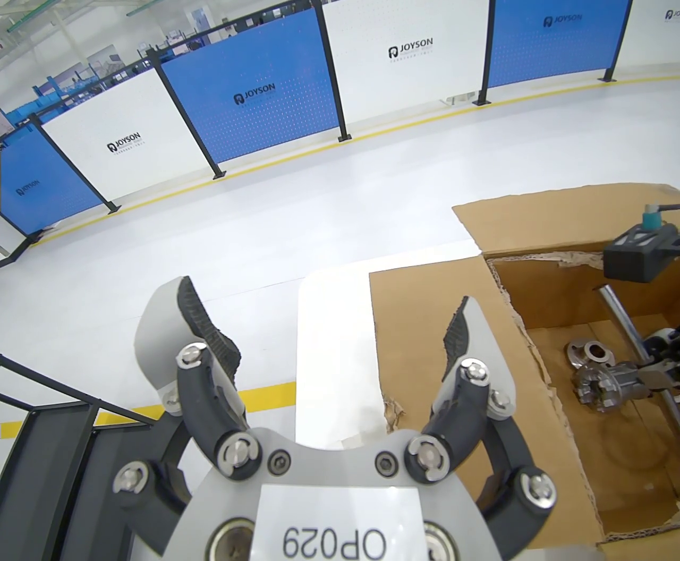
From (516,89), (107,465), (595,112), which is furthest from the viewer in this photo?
(516,89)

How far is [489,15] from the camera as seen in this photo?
199.2 cm

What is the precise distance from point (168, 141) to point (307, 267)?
88.83 inches

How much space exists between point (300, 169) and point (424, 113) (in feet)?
4.897

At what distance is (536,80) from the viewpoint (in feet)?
8.057

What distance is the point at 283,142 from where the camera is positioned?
2639 millimetres

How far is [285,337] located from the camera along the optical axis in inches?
49.49

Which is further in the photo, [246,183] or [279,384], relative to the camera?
[246,183]

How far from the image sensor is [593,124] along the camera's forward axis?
6.197 feet

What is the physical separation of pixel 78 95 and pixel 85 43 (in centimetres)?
67.3

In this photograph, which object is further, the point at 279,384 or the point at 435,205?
the point at 435,205

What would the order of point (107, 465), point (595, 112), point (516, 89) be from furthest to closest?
point (516, 89) → point (595, 112) → point (107, 465)

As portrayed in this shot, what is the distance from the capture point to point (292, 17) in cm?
194.5

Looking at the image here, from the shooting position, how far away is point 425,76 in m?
2.320

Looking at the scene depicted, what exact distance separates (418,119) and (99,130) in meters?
3.234

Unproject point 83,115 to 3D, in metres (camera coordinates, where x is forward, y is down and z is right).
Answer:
(2.233, -1.644, -2.364)

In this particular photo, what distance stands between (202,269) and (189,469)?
1.193 metres

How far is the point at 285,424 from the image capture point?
3.357 feet

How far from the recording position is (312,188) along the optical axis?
2123mm

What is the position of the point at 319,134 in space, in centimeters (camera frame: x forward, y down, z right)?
(268.5, -161.5, -9.4)

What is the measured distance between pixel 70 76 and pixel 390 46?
10.775 feet

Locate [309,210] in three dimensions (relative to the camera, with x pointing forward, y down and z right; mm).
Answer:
(1909, -558, -137)

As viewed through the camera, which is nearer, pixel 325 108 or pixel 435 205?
pixel 435 205
